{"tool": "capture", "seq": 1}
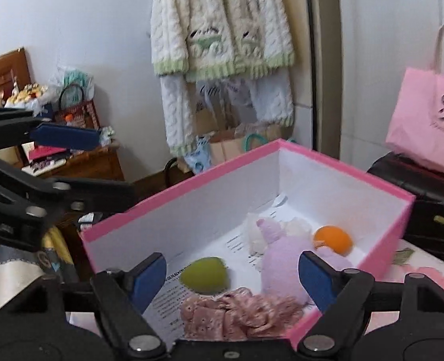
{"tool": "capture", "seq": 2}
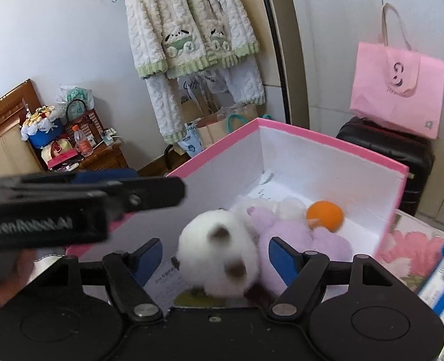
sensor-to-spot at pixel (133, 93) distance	1.383 m
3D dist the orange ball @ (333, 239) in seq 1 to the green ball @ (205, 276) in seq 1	0.161 m
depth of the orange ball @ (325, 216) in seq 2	0.258 m
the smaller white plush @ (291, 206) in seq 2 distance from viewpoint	0.274 m
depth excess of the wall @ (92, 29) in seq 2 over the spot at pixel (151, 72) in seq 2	0.197 m
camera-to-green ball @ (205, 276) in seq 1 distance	0.329 m
